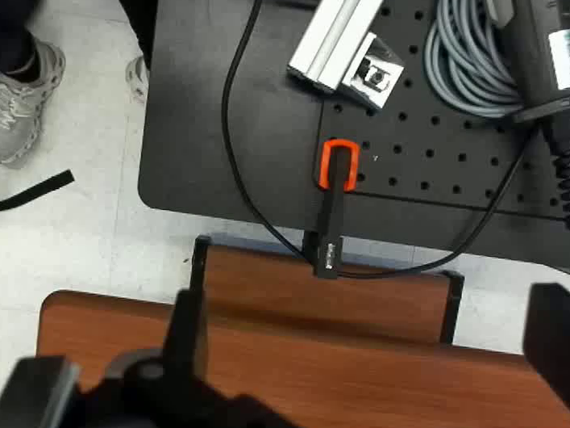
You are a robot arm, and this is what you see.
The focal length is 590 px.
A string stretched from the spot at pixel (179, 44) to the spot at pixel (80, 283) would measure ninety-six centimetres.
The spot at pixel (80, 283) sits one hundred thirty centimetres from the camera.
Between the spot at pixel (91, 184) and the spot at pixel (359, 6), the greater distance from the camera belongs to the spot at pixel (91, 184).
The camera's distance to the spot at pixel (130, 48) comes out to one hundred twenty-seven centimetres.
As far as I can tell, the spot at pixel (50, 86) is one hundred twenty-four centimetres from the camera.
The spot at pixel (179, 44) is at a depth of forty-six centimetres.
